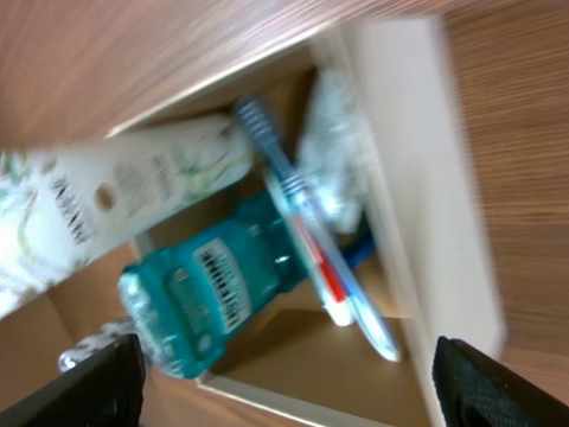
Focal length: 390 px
1. The point at (225,76) is how far from the camera? I need it in m. Just the number.
0.157
2. Estimate the true distance between the point at (225,76) and the point at (381,135). I need it in m. Just the number.
0.070
3. Which is at a greater distance from the camera, the point at (370,129) or the point at (462,141)?
point at (462,141)
4. Which has the larger distance to the camera, the point at (400,408) or the point at (389,180)?
point at (400,408)
